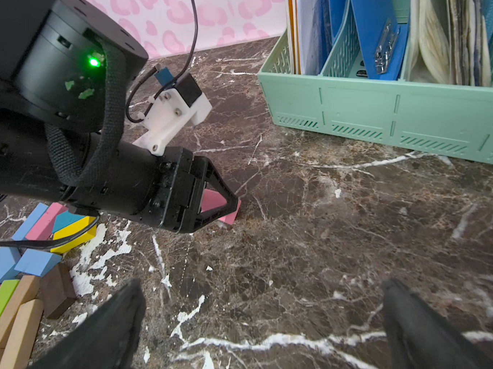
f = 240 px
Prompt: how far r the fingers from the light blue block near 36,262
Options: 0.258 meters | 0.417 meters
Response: 0.417 meters

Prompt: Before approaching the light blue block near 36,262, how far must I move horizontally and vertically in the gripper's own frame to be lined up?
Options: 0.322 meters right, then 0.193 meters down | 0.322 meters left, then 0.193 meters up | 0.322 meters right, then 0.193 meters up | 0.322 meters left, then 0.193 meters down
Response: 0.322 meters left, then 0.193 meters down

